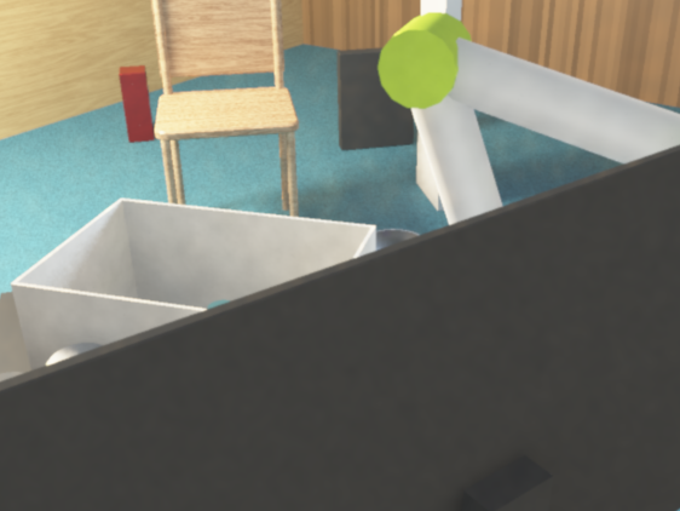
Assess if the point at <33, 317> is at a larger distance from the camera than the point at <526, 354>. Return a boolean. true
Assess if the point at <621, 425> is at a larger distance from the camera than the point at <133, 286>. Return a boolean. false
Assess if the point at <292, 189> is at a larger distance from the camera than the point at <36, 314>. Return a boolean. true
I need the actual distance from the point at <33, 317> to the point at <36, 314>, not the on-screen one. approximately 0.9 centimeters
